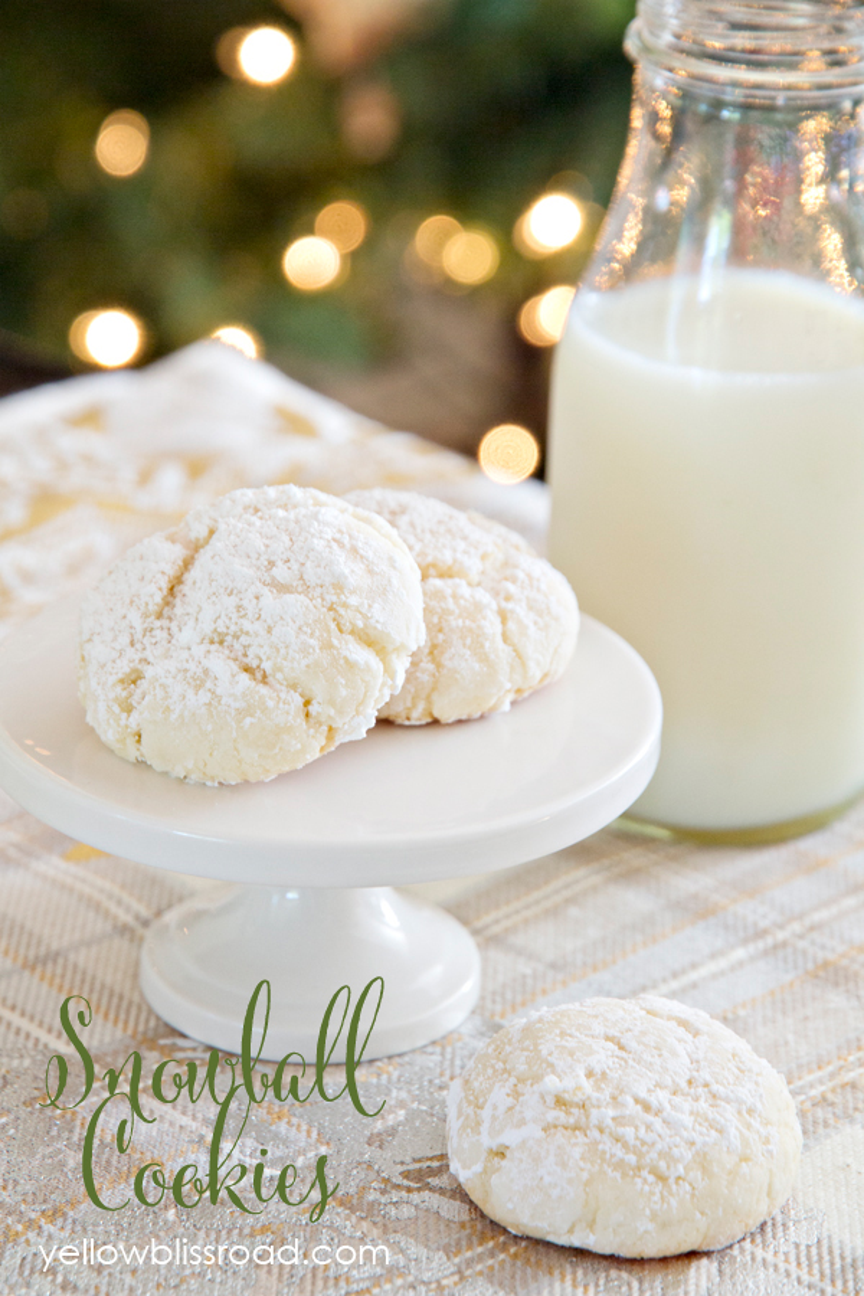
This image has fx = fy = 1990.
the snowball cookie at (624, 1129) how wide 1.8 inches
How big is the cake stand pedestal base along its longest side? 2.1 inches
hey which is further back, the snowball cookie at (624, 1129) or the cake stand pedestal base The cake stand pedestal base
